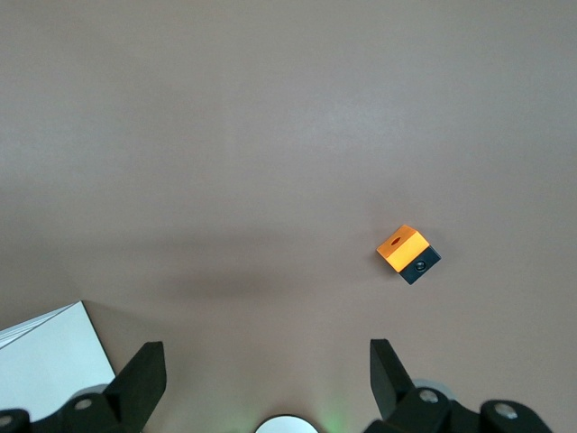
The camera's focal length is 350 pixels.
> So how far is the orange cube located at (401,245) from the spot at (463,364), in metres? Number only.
0.317
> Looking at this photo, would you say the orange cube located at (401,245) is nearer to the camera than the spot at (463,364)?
yep
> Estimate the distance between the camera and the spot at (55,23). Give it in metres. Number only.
0.620
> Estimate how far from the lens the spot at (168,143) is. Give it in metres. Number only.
0.646
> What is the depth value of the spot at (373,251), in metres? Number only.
0.669
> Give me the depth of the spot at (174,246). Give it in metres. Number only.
0.673
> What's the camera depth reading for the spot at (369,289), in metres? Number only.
0.680
